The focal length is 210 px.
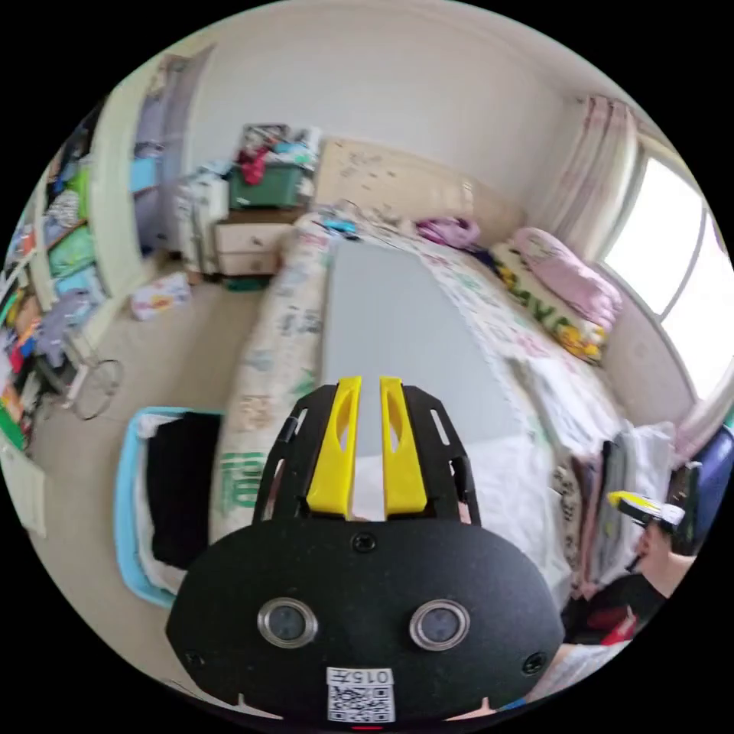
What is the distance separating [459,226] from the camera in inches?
41.67

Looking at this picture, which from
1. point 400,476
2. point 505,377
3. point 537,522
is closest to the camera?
point 400,476

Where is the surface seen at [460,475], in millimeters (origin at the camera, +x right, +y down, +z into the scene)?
(33, 37, 69)

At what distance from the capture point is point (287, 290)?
0.487 metres

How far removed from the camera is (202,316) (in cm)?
80.8

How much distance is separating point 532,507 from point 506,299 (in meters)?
0.858

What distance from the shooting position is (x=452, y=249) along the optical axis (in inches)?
41.88

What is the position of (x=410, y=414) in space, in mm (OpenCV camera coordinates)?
(18, 18, 94)

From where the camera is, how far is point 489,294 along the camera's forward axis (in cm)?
77.1

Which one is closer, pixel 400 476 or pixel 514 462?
pixel 400 476

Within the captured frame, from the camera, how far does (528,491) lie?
269 mm

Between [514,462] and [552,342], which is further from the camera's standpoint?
[552,342]

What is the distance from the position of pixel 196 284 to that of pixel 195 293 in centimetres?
8.1

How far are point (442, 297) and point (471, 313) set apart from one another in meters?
0.104

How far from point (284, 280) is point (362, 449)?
1.587 ft

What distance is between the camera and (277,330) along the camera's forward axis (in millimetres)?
399

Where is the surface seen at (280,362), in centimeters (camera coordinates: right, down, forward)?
(-15.3, -2.1, 35.0)

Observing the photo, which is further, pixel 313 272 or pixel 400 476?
pixel 313 272

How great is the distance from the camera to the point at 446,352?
44.5 centimetres

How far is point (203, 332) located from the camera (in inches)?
29.94

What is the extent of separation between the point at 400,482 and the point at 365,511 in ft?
0.649

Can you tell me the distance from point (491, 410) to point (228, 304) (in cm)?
113.5

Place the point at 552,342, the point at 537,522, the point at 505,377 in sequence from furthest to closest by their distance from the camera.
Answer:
the point at 552,342 > the point at 505,377 > the point at 537,522
